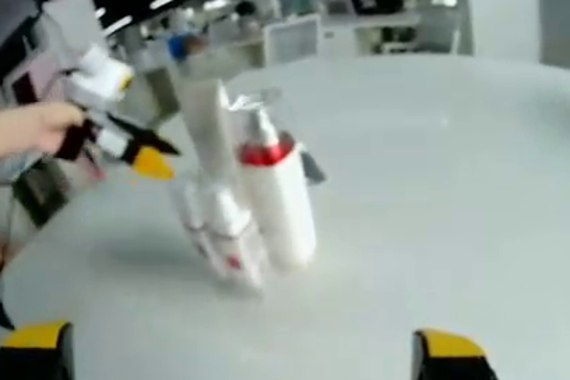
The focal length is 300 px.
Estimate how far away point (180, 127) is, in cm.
75.8
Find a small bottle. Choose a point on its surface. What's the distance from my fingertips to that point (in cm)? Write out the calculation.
Where the fingertips would meet: pixel (268, 315), depth ~ 12.8 cm
Small bottle: pixel (234, 232), depth ~ 22.3 cm
Forward = object depth - fingertip depth = 22.3 - 12.8 = 9.5 cm
Right of the fingertips ~ -1.9 cm
Down from the fingertips ~ -2.7 cm
Straight-line distance = sqrt(forward**2 + right**2 + down**2) = sqrt(9.5**2 + (-1.9)**2 + (-2.7)**2) = 10.1 cm
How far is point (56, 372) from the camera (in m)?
0.06
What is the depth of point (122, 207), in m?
0.49
